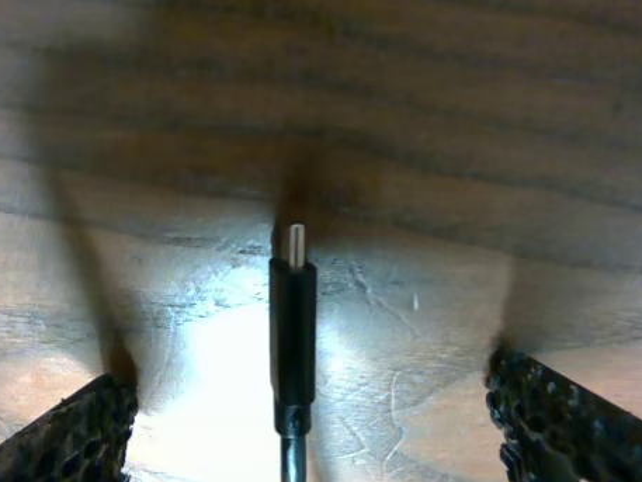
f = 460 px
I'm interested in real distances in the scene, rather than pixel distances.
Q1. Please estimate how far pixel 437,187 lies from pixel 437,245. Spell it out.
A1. one centimetre

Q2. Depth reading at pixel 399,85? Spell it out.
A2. seven centimetres

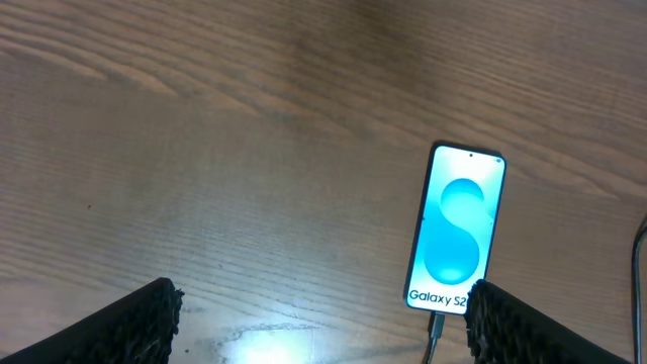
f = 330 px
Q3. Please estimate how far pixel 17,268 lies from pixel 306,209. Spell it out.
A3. twenty-five centimetres

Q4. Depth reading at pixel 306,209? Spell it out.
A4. thirty centimetres

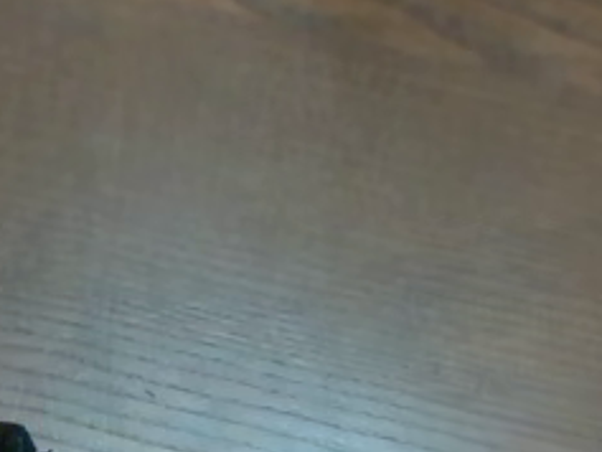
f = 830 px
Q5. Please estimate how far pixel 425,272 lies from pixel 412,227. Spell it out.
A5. two centimetres

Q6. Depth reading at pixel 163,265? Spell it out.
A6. thirty centimetres

